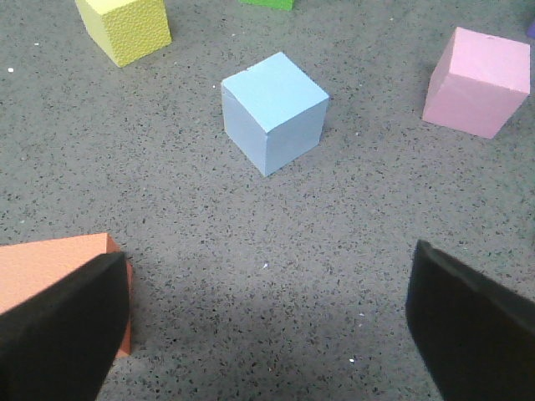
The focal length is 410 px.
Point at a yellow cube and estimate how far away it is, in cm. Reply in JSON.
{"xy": [129, 28], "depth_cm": 37.3}
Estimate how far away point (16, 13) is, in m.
0.434
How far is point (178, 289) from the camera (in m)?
0.287
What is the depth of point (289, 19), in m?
0.445
